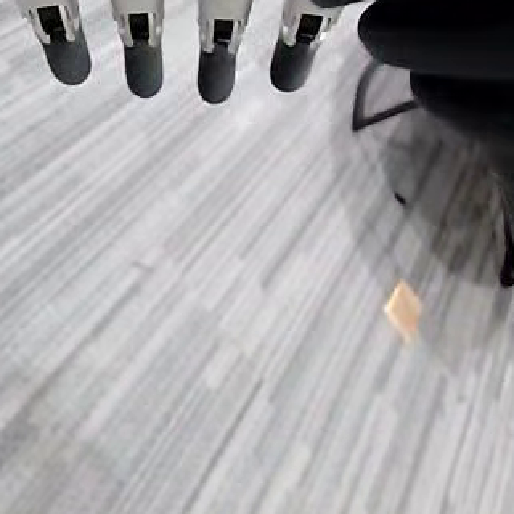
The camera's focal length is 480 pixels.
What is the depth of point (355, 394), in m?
0.851
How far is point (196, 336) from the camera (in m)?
0.684
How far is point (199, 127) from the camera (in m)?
0.786
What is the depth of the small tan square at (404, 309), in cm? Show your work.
Physical size ≈ 9.9 cm
Opposite edges: (392, 291), (417, 329)
Size in the image = √((417 − 392)² + (329 − 291)²) = 45 px
Distance from the camera = focal length × physical size ÷ size in the image = 480 × 9.9 ÷ 45 = 105.6 cm
